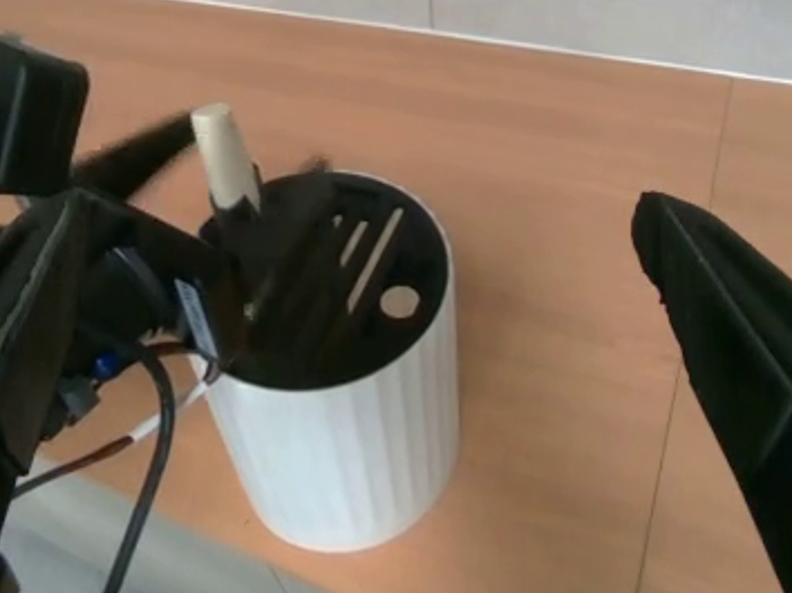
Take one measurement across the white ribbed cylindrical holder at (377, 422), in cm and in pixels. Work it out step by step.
Physical span: about 14.6 cm
Edges: (244, 488), (455, 385)
Apparent span = sqrt((455 - 244)^2 + (488 - 385)^2) = 235 px
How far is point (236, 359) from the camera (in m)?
0.36
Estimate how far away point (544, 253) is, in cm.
62.6
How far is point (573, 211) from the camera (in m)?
0.66
